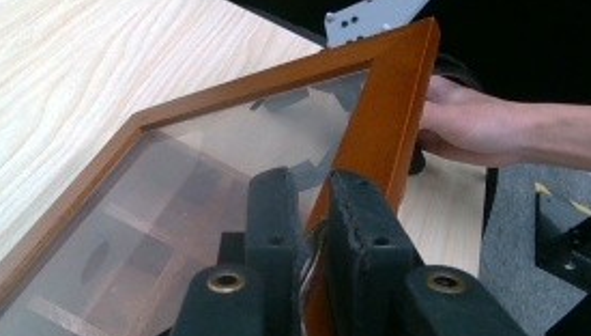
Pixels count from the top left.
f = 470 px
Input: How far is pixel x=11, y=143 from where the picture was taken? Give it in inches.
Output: 12.6 in.
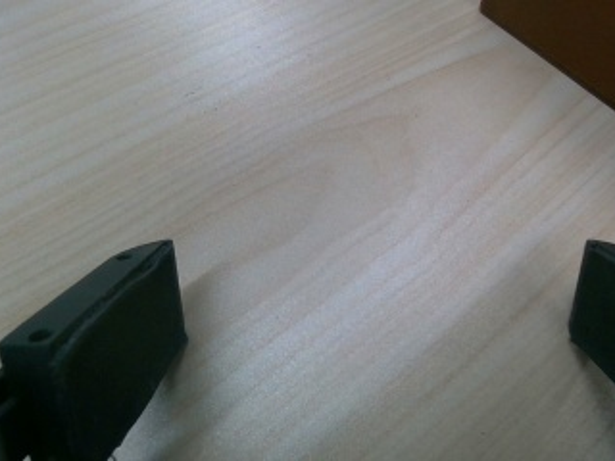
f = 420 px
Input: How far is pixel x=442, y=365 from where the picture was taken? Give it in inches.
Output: 3.8 in.
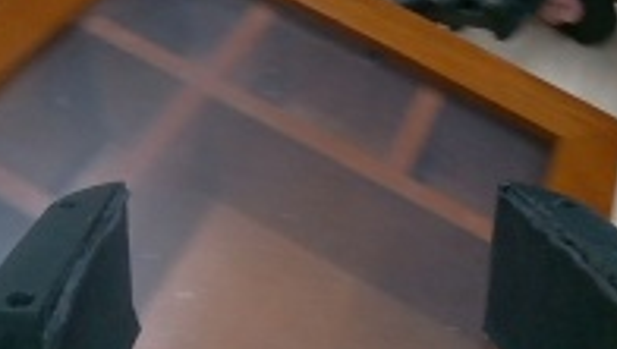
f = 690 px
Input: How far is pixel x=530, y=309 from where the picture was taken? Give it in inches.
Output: 3.7 in.
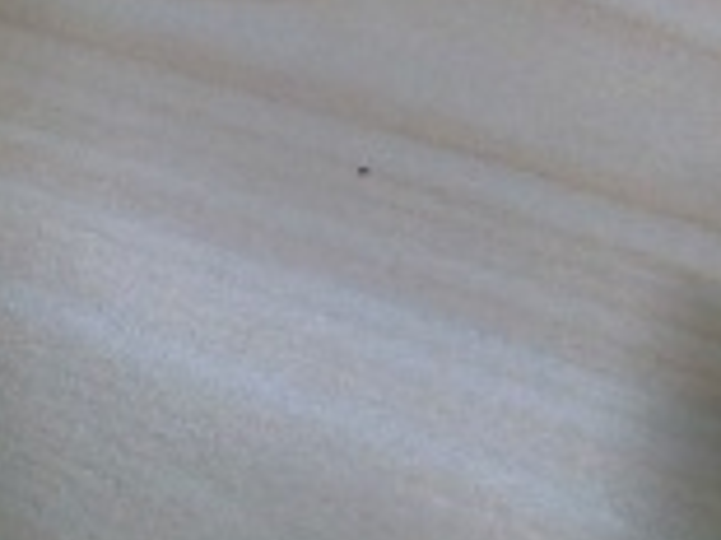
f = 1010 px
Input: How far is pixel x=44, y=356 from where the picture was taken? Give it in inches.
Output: 3.9 in.
